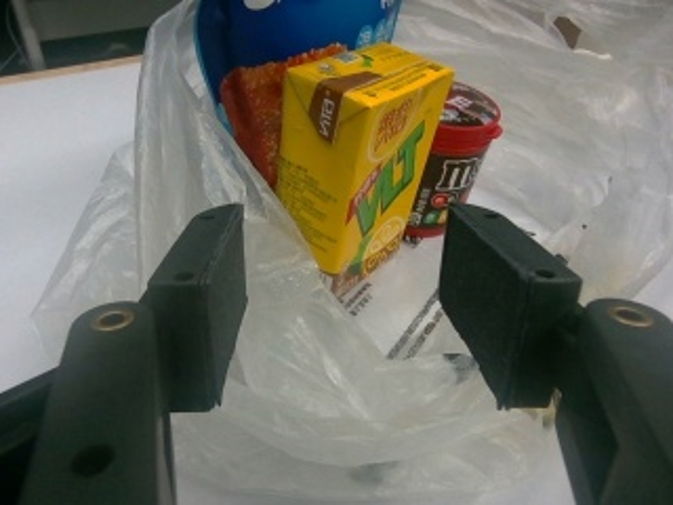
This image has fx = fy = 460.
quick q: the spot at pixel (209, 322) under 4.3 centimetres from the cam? No.
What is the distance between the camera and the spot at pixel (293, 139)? 18.7 centimetres.
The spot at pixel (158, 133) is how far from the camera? 14.3 centimetres.
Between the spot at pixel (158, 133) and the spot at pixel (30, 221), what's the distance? 15.2 centimetres.
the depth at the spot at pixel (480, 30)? 29.5 centimetres.
